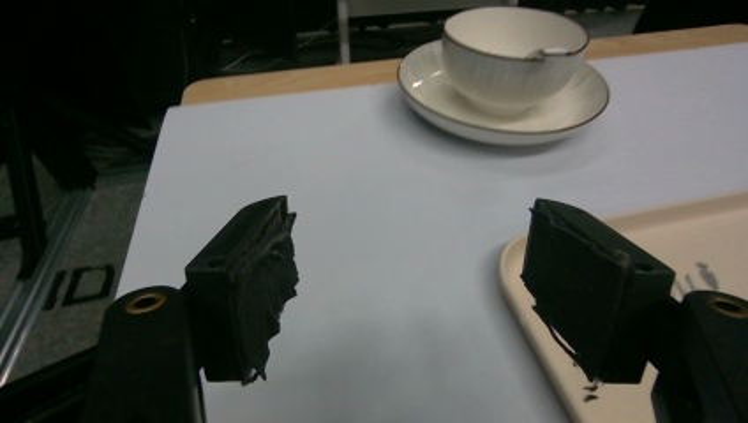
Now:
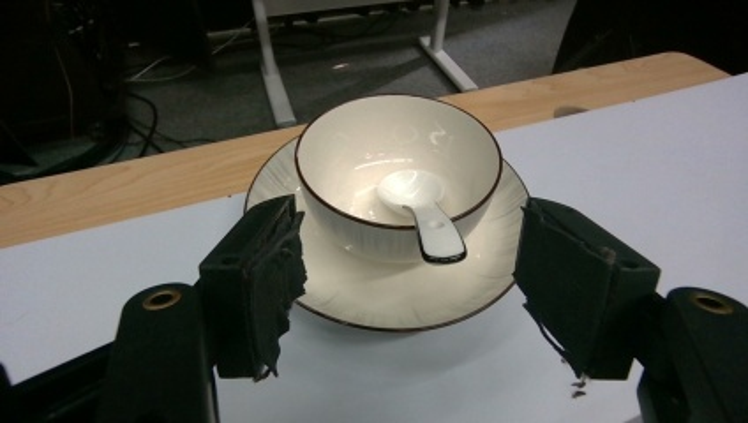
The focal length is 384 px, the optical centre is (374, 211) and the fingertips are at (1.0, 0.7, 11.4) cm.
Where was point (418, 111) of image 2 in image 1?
[524, 19]
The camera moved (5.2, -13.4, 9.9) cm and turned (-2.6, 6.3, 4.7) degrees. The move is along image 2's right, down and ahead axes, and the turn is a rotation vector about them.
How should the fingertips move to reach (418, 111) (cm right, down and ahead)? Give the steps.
Same point in image 1: (524, 19)
Lens distortion: small
Without the rotation = (524, 19) rotated by (2.6, -6.3, -4.7) degrees = (464, -6)
Shift in y = -6 - 111 = -117 px
Pixels from centre = -6 - 211 = -217 px
Depth = (focal length × move down - pixels from centre × move ahead) / shift = (384 × (-13.4) - (-217) × 9.9) / (-117) = (-5145.6 - (-2148.3)) / (-117) = -2997.3 / (-117) = 25.6 cm
Right of the camera = (x - centre x) × depth / focal length = (418 - 374) × 25.6 / 384 = 2.9 cm
Down from the camera = (y - centre y) × depth / focal length = (111 - 211) × 25.6 / 384 = -6.7 cm
Offset = (right, down, depth) - fingertips = (2.9, -6.7, 25.6) - (1.0, 0.7, 11.4) = (1.9, -7.4, 14.2) cm
Between the fingers? no
